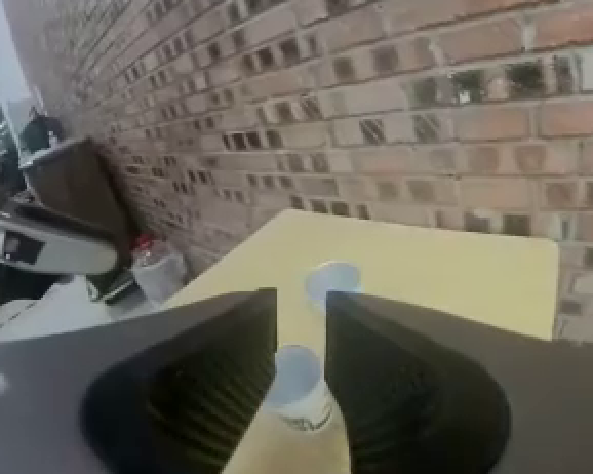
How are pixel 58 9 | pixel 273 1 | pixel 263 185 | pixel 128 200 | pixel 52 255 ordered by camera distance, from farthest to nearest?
pixel 128 200, pixel 58 9, pixel 263 185, pixel 273 1, pixel 52 255

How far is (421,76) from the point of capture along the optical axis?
399 millimetres

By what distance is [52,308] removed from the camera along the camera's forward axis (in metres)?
1.957

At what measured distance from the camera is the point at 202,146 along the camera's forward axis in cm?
91.6

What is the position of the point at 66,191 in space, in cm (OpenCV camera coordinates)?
(-131.6, -18.4, 155.2)

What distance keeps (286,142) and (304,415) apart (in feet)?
1.734

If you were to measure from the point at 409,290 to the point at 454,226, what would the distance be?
0.538 feet

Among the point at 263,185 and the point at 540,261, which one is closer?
the point at 540,261

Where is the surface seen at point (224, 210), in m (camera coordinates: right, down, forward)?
(-0.248, -0.086, 1.064)

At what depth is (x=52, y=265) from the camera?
0.203 meters

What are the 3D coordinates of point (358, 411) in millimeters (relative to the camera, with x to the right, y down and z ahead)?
(20, 60, 105)

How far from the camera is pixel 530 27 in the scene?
26.7cm

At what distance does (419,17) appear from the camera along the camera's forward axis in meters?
0.340

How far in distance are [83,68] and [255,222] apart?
4.527 feet

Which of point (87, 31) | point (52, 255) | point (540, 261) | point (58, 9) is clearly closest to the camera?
point (52, 255)

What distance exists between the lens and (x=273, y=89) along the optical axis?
0.593 meters

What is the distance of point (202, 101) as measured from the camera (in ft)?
2.556

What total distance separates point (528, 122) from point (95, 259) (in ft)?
1.701

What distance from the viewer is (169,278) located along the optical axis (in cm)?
159.5

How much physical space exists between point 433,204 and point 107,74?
1.402 m

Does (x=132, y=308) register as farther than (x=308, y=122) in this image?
Yes

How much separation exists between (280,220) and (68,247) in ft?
1.930
